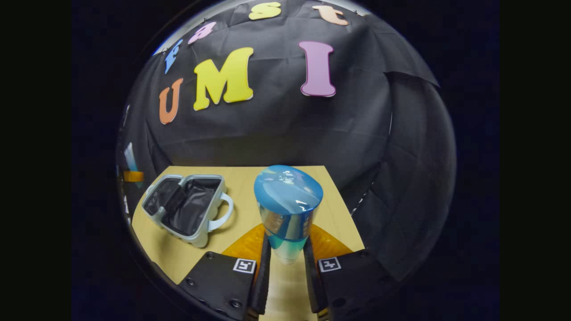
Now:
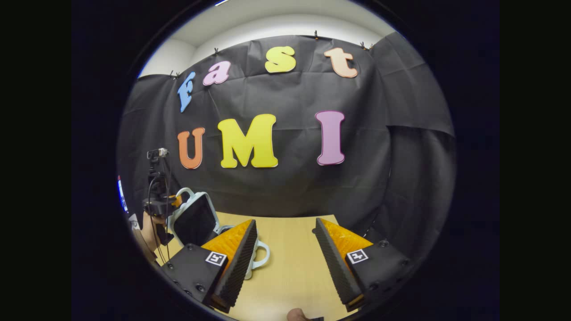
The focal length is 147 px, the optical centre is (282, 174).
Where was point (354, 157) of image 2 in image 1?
[348, 95]
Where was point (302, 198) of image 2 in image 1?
[284, 139]
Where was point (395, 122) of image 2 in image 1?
[394, 69]
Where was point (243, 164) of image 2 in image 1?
[215, 101]
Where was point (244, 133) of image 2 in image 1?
[219, 69]
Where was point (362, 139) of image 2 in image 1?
[355, 78]
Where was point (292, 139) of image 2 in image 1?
[271, 68]
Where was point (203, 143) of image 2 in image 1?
[180, 92]
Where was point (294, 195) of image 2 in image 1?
[274, 136]
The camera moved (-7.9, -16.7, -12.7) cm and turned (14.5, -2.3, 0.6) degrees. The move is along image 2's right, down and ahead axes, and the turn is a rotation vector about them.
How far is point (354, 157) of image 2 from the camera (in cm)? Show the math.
Match in image 1: (348, 95)
Lens distortion: too large to triangulate
Depth by eye ≈ 75.3 cm
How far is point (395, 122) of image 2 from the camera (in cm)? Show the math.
Match in image 1: (394, 69)
Lens distortion: too large to triangulate
Depth by eye ≈ 66.3 cm
